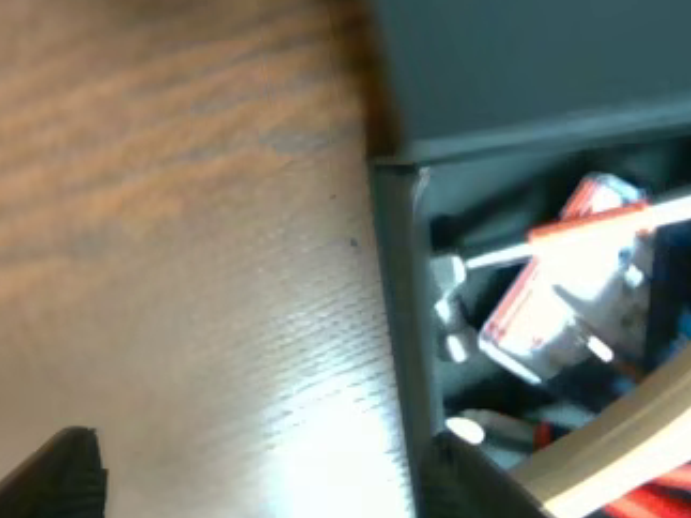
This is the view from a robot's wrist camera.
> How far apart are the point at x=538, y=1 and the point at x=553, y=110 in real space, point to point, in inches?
1.0
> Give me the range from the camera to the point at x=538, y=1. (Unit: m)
0.160
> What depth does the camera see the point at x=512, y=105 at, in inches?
6.3
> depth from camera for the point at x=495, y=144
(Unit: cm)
16.1
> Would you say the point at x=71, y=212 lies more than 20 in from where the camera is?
no
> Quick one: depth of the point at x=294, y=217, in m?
0.241
